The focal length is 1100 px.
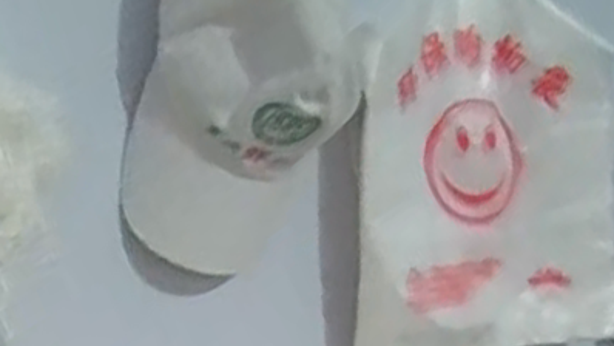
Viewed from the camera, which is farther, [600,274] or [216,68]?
[600,274]

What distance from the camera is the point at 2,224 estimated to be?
0.684 metres

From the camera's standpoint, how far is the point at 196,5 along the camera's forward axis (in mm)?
797

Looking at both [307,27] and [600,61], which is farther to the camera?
[600,61]

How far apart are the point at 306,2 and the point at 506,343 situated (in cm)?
43.5

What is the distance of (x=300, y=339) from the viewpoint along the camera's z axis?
37.92 inches

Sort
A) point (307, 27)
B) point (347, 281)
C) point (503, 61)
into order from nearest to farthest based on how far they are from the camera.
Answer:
point (307, 27)
point (347, 281)
point (503, 61)

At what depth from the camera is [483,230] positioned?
1038 mm

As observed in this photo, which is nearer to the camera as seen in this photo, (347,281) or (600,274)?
(347,281)

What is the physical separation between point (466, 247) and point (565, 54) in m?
0.226

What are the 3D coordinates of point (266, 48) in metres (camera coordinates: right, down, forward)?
(-0.029, -0.087, 0.779)

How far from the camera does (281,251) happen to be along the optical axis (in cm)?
93.0

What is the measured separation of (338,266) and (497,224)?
0.192 metres

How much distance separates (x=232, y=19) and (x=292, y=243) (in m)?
0.226

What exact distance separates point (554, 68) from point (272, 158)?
15.12 inches

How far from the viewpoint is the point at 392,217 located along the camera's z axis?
3.095 feet

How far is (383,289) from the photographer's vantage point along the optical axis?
93.6 cm

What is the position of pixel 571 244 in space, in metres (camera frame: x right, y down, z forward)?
(0.260, 0.071, 1.093)

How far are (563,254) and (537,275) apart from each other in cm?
3.7

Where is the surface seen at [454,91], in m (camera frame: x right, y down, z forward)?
(0.134, -0.074, 1.011)

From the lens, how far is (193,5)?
798 mm

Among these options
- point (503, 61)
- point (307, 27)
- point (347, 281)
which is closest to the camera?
point (307, 27)

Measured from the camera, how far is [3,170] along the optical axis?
2.233 feet
